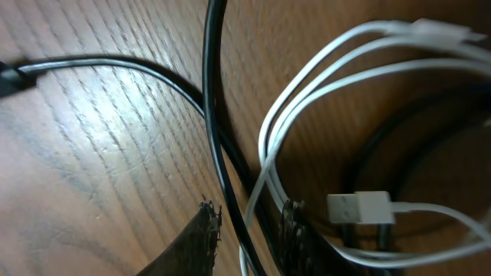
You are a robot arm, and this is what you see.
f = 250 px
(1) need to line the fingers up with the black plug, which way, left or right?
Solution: left
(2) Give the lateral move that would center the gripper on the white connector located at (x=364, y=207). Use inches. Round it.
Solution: right by 2 inches
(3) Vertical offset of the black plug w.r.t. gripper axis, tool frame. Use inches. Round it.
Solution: up by 2 inches
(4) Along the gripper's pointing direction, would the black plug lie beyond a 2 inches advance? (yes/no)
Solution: no
